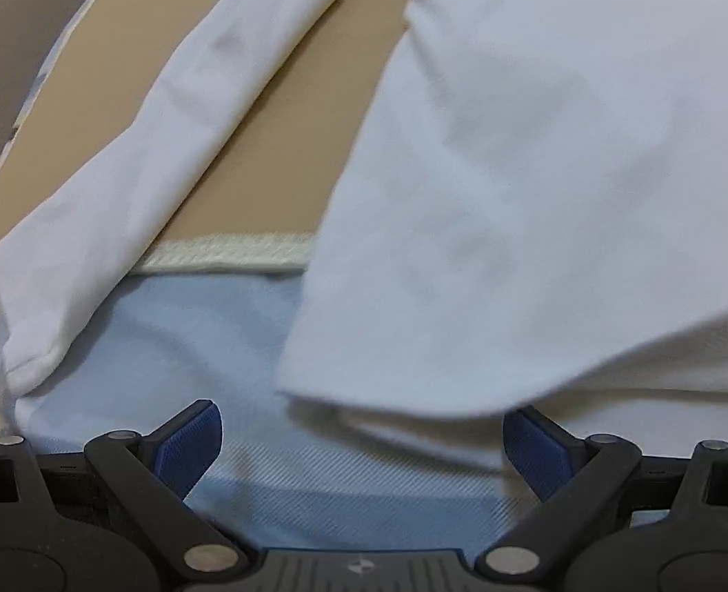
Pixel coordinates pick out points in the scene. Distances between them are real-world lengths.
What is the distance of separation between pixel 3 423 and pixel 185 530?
0.257 m

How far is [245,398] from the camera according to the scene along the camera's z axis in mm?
197

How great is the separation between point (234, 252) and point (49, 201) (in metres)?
0.136

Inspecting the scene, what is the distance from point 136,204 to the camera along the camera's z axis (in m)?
0.236

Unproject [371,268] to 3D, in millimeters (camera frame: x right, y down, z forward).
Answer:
(3, -10, 187)

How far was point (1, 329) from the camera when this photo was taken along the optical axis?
0.836 ft

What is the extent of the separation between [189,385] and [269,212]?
8.1cm

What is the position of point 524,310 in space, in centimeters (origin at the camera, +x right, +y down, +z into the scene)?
(5.2, 0.5, 16.7)

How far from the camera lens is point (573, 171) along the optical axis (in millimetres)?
181

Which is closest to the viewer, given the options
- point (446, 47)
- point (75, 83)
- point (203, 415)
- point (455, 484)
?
point (203, 415)

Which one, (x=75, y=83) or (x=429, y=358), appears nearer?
(x=429, y=358)

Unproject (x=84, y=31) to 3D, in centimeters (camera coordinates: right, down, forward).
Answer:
(-25.7, -24.1, 38.8)

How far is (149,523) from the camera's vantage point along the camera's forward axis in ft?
0.226

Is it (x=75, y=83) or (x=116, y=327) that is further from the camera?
(x=75, y=83)

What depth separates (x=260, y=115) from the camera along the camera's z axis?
0.833 feet

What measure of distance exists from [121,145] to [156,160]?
0.033 metres

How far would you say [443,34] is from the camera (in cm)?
22.1

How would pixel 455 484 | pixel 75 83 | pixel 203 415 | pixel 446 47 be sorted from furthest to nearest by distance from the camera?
pixel 75 83, pixel 446 47, pixel 455 484, pixel 203 415

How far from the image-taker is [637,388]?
15.3 cm

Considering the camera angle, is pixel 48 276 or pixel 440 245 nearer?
pixel 440 245

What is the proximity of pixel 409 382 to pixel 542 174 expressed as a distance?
91 millimetres

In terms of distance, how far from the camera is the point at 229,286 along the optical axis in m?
0.220

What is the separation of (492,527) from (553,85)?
0.171 meters
